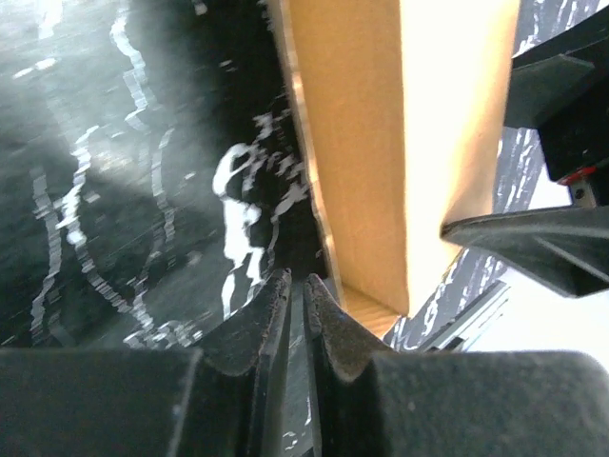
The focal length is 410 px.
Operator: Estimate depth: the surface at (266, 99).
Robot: about 0.155 m
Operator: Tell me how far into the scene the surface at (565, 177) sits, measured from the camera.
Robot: about 0.231 m
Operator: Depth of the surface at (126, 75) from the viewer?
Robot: about 0.114 m
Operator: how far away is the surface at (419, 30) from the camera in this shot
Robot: about 0.120 m
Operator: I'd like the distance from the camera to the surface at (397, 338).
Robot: about 0.354 m
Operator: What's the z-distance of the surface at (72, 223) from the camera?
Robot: about 0.116 m
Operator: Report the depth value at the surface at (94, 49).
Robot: about 0.106 m
